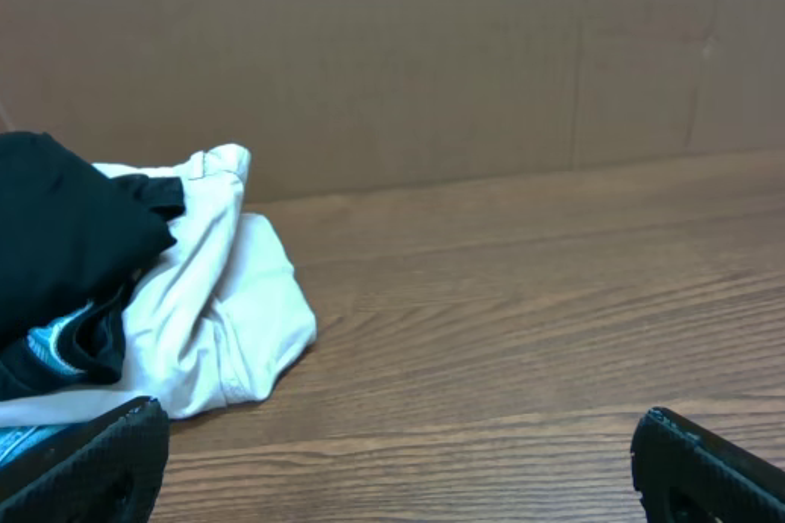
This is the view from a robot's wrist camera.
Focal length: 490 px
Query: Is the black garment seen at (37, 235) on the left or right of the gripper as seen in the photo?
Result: left
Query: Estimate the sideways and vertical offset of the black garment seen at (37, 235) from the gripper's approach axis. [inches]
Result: left: 9 in, then down: 2 in
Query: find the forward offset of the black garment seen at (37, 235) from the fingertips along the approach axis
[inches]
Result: 8 in
